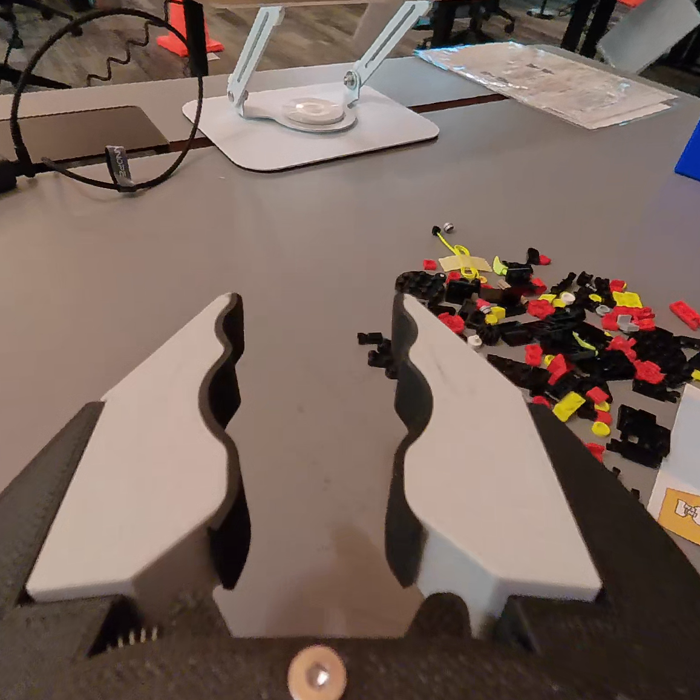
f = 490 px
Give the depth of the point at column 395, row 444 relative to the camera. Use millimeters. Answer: 232
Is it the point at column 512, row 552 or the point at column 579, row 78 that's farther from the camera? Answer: point at column 579, row 78
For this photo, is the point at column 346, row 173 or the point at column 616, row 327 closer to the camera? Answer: point at column 616, row 327
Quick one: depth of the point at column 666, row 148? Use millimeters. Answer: 538
